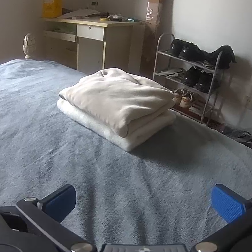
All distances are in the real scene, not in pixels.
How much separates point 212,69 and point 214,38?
28.3cm

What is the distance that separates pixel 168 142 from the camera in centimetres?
54.2

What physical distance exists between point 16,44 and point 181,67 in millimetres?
1387

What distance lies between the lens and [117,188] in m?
0.401

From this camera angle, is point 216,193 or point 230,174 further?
point 230,174

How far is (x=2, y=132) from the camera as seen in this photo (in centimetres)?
51.9

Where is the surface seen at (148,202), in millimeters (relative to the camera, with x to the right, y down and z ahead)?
(41, 142, 378)

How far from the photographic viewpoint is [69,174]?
0.419m

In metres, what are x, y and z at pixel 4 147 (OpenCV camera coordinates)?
(-0.306, 0.049, 0.472)

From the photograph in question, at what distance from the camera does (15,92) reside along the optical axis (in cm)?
72.2

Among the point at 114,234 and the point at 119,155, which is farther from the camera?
the point at 119,155

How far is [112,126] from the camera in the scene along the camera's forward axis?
469 mm

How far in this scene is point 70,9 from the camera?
1688 millimetres

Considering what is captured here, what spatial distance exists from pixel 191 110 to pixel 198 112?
5.5 cm

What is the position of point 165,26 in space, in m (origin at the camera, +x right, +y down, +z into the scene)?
(0.285, -0.761, 1.481)

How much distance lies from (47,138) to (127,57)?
125.1 cm

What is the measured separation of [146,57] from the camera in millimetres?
1571

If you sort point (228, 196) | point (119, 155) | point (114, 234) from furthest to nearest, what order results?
point (119, 155) → point (114, 234) → point (228, 196)

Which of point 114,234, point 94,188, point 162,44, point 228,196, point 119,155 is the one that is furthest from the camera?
point 162,44

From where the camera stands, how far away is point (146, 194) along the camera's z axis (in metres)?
0.394

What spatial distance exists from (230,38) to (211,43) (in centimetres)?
13.9

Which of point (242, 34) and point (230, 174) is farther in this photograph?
point (242, 34)

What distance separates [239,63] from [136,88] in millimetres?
1053
